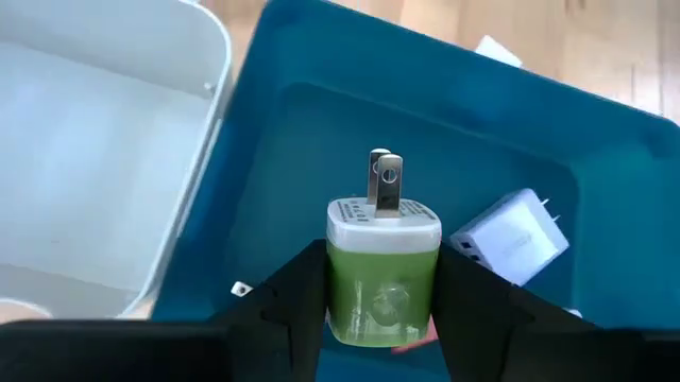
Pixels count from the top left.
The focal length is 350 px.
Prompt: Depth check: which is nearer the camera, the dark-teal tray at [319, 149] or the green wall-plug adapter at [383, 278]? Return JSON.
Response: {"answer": "green wall-plug adapter"}

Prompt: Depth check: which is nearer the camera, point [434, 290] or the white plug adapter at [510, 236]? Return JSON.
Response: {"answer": "point [434, 290]"}

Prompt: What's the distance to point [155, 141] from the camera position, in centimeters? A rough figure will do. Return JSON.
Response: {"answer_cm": 21}

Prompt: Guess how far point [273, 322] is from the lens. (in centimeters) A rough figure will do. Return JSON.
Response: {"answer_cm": 6}

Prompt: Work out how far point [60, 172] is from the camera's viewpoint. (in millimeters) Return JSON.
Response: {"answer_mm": 199}

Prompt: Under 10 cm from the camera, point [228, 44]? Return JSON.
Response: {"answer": false}

